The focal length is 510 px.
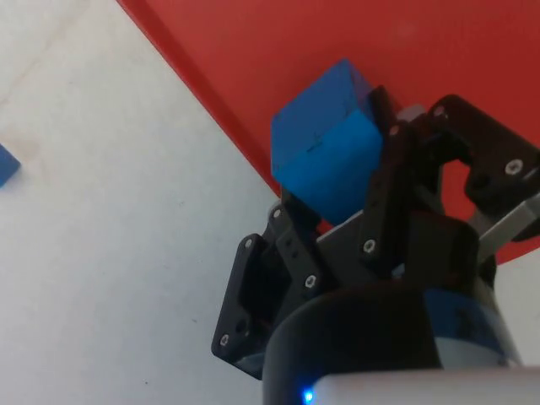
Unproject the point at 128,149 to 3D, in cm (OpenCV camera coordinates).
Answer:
(-10.9, -4.7, 39.1)

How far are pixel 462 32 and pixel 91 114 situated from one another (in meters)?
0.260

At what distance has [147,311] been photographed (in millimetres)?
493

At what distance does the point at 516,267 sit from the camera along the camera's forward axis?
44.6 centimetres

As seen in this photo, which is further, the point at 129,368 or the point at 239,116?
the point at 129,368

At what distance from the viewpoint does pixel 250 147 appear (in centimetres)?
37.8

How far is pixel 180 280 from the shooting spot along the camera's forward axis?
18.43 inches

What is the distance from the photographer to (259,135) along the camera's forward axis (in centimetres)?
37.7

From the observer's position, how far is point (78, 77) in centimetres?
36.0

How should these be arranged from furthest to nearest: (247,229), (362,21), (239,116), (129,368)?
(129,368), (247,229), (239,116), (362,21)

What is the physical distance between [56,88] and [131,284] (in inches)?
7.49

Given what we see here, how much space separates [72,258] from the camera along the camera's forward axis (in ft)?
1.499

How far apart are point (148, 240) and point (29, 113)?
0.444ft

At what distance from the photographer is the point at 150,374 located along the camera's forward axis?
21.55 inches

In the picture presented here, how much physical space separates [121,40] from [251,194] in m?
0.147

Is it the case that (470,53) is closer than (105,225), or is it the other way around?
(470,53)

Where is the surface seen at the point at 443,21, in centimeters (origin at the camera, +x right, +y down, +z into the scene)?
(10.8, -12.0, 32.6)

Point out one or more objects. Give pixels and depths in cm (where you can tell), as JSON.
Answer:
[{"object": "blue block", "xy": [326, 151]}, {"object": "tray", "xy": [279, 51], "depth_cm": 34.2}]
